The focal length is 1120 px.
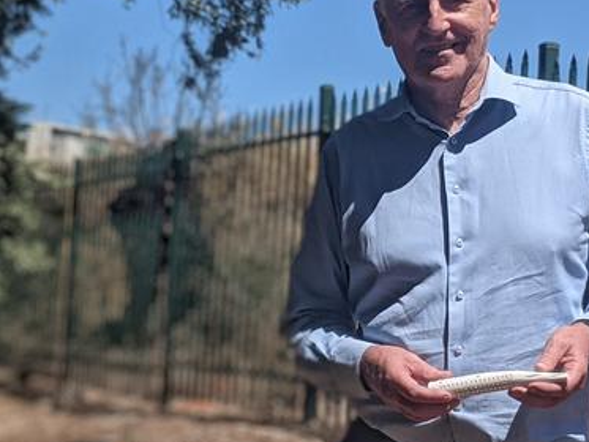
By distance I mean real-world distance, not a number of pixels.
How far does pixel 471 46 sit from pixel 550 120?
8.2 inches

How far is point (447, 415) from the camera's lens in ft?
6.74

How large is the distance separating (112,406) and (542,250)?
8210 mm

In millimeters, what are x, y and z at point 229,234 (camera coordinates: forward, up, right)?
(8543, -101, -490)

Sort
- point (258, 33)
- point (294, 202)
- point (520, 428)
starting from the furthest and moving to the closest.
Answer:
point (294, 202), point (258, 33), point (520, 428)

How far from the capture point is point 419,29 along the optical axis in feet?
6.85

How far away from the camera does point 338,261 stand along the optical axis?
7.60 feet

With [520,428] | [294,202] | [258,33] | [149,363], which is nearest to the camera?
[520,428]

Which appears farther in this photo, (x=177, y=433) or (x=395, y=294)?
(x=177, y=433)

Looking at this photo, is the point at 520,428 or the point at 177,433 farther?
the point at 177,433

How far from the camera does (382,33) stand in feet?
7.15

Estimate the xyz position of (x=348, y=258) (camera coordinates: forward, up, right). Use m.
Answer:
(2.25, -0.07, 0.11)

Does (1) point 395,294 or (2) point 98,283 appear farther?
(2) point 98,283

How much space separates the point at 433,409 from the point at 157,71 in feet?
9.66

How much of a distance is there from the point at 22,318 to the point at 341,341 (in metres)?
10.3

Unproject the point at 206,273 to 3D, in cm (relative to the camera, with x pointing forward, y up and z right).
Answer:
(886, -41, -69)

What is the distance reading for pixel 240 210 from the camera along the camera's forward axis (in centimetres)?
826

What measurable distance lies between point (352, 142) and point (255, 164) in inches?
225

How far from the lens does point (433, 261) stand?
211 cm

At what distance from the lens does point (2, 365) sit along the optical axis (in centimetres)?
1225

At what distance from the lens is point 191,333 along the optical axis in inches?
355

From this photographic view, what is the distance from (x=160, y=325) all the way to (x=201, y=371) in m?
0.81

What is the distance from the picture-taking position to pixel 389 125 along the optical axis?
228 cm
